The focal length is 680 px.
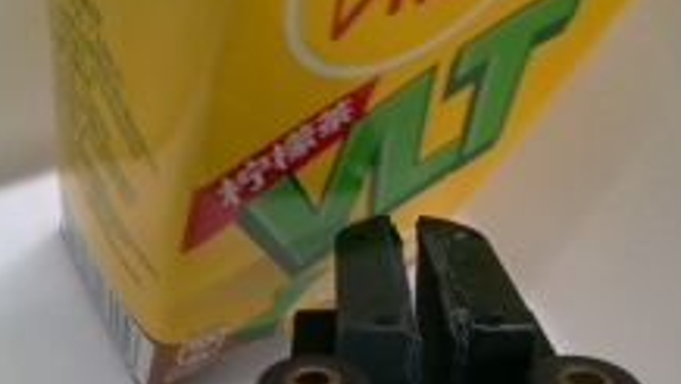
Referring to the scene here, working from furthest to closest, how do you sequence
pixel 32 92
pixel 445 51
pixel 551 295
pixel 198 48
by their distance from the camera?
pixel 551 295, pixel 32 92, pixel 445 51, pixel 198 48

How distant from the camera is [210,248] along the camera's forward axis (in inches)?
3.50

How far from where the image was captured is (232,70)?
0.06m

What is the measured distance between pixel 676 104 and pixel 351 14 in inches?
3.21

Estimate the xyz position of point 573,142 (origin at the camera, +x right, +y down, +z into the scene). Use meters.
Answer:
(0.048, -0.010, 0.142)

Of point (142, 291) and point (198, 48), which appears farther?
point (142, 291)

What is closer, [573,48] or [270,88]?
[270,88]

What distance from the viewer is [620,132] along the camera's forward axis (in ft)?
0.44

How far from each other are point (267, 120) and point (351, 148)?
0.70 inches

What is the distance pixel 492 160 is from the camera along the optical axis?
101 mm

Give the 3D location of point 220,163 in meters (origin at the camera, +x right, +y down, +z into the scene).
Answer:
(-0.013, -0.003, 0.075)

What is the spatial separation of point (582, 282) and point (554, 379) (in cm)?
8.7

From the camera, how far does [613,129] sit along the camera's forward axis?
0.441ft

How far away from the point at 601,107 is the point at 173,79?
0.313ft

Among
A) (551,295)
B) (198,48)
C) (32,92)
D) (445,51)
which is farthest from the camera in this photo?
(551,295)

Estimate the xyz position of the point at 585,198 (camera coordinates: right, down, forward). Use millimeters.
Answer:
(52, 2, 144)

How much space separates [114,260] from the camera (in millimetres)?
109

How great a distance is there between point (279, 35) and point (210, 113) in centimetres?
1.0

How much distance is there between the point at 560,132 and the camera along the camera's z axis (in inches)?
5.67

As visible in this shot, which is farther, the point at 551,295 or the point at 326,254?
the point at 551,295

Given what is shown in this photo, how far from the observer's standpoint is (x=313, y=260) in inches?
3.87

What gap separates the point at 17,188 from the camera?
0.15 meters

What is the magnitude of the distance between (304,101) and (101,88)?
1.08 inches
